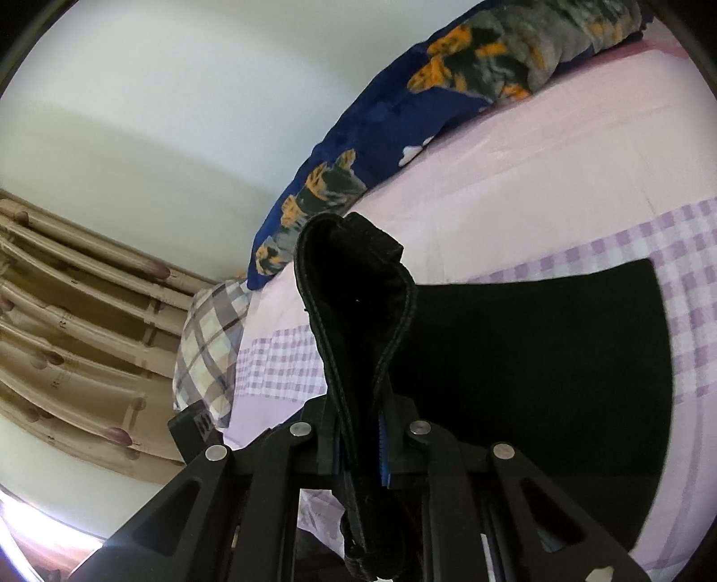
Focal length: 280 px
Guess how far the plaid pillow at pixel (211, 345) is from the lens. Answer: 0.786 m.
Camera distance of the point at (160, 476)? Answer: 0.811 m.
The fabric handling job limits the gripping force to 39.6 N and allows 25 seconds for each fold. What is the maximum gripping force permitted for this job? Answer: The maximum permitted gripping force is 39.6 N.
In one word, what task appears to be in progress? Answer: Folding
What depth would a depth sensor at the camera report for the point at pixel (538, 358)? Answer: 0.170 m.
Is it more than 0.3 m from the camera to the point at (213, 107)? Answer: Yep.
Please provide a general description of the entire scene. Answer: A black gripper is positioned over a bed and is holding part of a dark piece of fabric, while the rest of the fabric lies flat on the bedding. The bed has pale pink and purple checked bedding, with a blue floral item and a plaid cushion near the wall. A beige curtain hangs on the left side of the view.
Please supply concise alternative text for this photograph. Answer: A black gripper lifts part of a dark cloth from a bed with checked bedding.
